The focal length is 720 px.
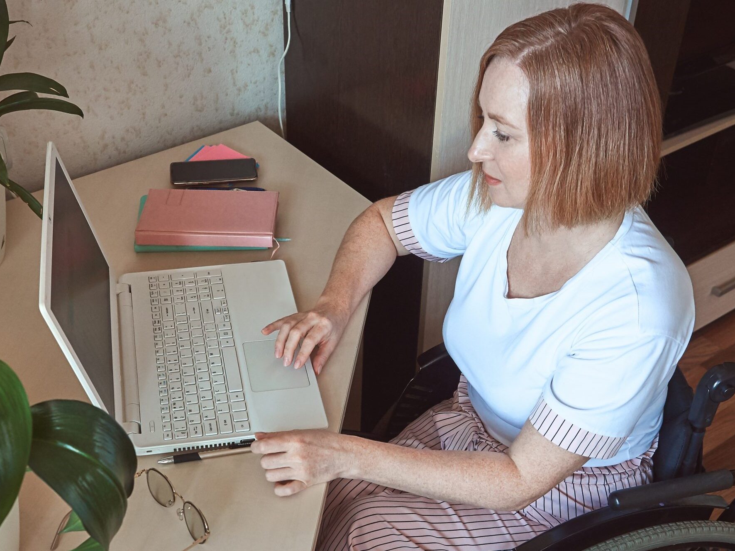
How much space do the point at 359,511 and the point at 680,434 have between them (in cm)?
51

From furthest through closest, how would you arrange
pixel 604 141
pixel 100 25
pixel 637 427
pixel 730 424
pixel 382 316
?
1. pixel 730 424
2. pixel 382 316
3. pixel 100 25
4. pixel 637 427
5. pixel 604 141

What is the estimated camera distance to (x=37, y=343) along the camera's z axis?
1.16 m

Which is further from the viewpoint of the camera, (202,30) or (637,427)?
(202,30)

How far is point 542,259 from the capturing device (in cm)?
116

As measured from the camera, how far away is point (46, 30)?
1.38 metres

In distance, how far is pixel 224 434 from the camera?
100 cm

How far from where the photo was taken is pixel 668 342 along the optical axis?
100 cm

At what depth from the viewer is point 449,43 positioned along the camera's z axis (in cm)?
127

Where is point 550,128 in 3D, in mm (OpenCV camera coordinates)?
(244, -196, 967)

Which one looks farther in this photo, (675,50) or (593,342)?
(675,50)

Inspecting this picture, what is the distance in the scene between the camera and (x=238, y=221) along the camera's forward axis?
1.36m

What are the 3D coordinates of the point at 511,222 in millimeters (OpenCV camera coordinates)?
(244, -90, 1219)

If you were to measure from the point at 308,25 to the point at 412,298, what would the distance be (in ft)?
2.14

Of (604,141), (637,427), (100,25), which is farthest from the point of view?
(100,25)

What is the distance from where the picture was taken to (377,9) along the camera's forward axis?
141 cm

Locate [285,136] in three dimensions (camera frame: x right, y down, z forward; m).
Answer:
(-0.21, -0.36, 1.88)

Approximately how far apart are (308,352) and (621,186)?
0.52 meters

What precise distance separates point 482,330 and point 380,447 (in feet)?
0.98

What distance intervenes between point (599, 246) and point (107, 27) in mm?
1047

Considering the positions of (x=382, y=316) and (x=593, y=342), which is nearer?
(x=593, y=342)

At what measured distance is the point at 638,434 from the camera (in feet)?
3.80

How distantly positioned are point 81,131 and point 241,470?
907 millimetres
